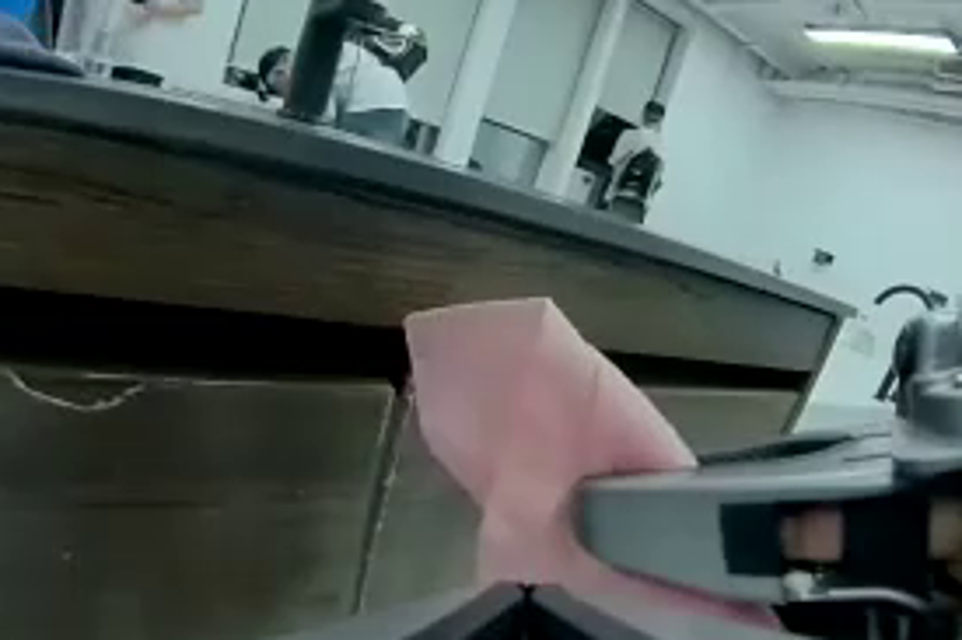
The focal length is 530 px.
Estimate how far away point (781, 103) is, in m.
4.70
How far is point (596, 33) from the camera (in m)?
3.88
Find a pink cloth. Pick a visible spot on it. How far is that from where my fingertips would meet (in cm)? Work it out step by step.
Where the fingertips would meet: pixel (545, 576), depth ≈ 11.0 cm
Pink cloth: pixel (519, 407), depth ≈ 18.6 cm
Ahead = object depth - fingertip depth = 18.6 - 11.0 = 7.6 cm
Right of the fingertips ≈ -0.4 cm
Down from the fingertips ≈ -2.7 cm
Distance = √(ahead² + right² + down²) = √(7.6² + (-0.4)² + (-2.7)²) = 8.1 cm
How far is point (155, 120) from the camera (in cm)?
13.7
